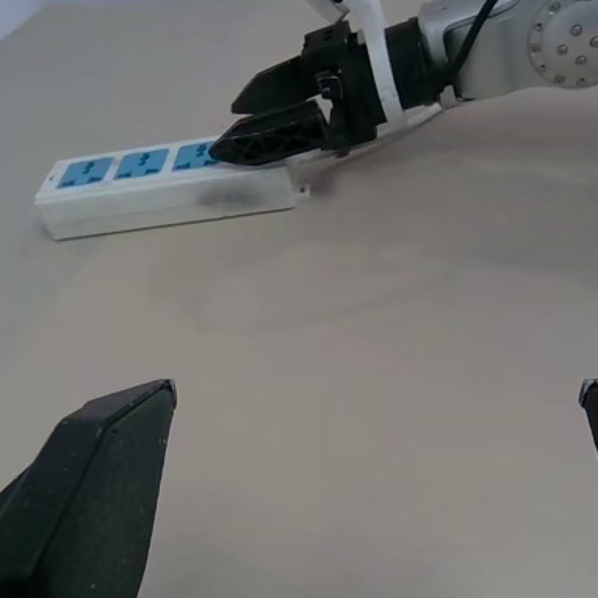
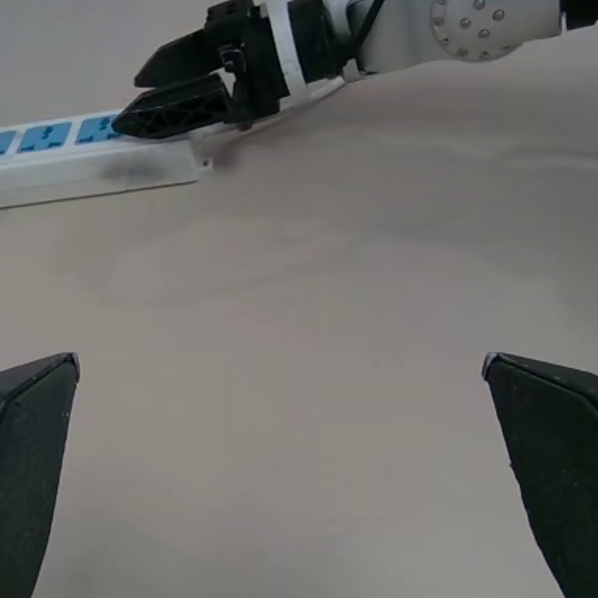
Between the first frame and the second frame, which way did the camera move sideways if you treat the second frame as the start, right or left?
left
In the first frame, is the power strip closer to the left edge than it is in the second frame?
no
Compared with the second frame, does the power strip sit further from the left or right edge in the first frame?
left
